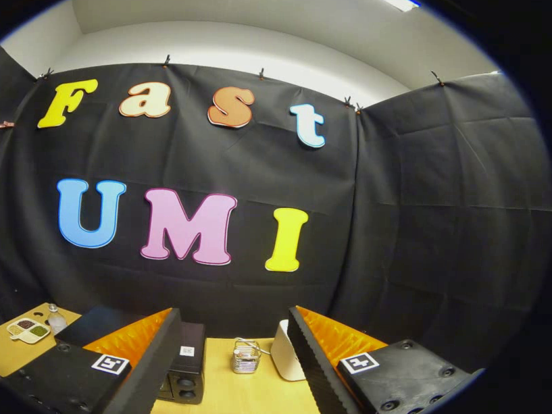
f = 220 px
Looking through the camera, the toaster oven at (182, 367) is about 275 millimetres away.
Looking through the camera, point (217, 117) is about 831 millimetres away.
Looking through the camera, the white container at (284, 354) is about 485 millimetres away.
Looking through the camera, point (366, 88) is about 1230 millimetres away.
Looking through the camera, point (311, 223) is about 961 millimetres away.
Looking through the camera, point (290, 184) is about 936 millimetres away.
